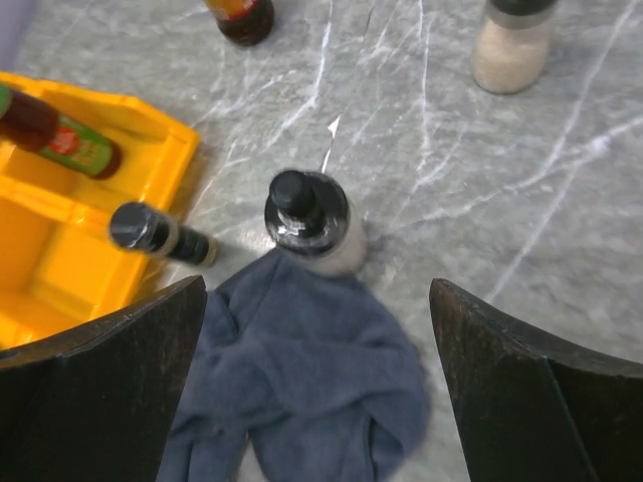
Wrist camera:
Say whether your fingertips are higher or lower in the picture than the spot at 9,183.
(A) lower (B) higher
(A)
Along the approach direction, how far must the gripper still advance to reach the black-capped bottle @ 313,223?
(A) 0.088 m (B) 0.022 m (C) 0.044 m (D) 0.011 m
(A)
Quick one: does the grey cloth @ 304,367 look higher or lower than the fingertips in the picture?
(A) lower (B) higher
(A)
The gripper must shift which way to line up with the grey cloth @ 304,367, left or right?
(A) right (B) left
(B)
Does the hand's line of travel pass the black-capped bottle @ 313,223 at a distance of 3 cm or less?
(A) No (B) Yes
(A)
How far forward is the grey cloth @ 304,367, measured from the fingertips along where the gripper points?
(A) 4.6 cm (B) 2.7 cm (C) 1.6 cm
(A)
